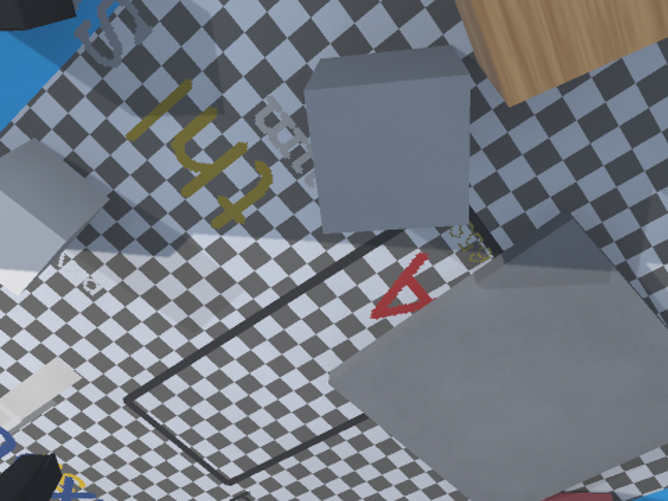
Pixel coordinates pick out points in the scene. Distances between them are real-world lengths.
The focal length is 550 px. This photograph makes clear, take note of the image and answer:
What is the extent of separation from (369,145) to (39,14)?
0.297 ft

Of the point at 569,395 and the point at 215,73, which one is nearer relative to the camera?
the point at 215,73

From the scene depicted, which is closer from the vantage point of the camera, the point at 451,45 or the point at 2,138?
the point at 451,45

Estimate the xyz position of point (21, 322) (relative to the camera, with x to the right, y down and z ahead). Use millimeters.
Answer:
(-124, 28, 215)

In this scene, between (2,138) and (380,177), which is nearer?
(380,177)

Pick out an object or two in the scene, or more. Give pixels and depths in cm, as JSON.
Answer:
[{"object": "cube", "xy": [391, 139], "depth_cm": 12.8}, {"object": "tile", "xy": [532, 373], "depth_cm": 19.8}]

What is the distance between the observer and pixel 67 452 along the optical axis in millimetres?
253

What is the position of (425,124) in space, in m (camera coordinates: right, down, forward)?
(0.021, -0.029, 0.126)

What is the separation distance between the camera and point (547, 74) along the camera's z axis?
0.112m

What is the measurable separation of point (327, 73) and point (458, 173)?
0.041m

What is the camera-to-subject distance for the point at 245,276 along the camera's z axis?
196 mm

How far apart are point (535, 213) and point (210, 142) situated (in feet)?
0.344

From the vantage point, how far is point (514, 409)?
208 millimetres

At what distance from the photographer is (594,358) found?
0.193m

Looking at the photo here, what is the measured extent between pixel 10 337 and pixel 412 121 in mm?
188

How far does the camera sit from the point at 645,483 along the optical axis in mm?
232

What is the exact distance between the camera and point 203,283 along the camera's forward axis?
199mm

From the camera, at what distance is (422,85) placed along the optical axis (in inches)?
4.79
